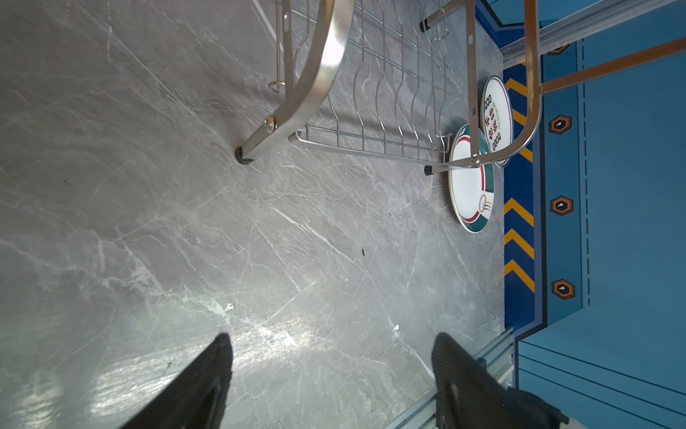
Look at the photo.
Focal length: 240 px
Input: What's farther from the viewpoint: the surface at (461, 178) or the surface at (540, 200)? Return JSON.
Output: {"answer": "surface at (540, 200)"}
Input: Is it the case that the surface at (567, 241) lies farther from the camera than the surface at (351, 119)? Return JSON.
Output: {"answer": true}
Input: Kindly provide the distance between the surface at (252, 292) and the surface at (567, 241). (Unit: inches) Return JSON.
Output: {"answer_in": 29.9}
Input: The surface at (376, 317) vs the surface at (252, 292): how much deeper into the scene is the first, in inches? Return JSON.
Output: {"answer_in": 4.1}
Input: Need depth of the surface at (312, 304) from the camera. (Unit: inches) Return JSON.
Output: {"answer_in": 10.4}
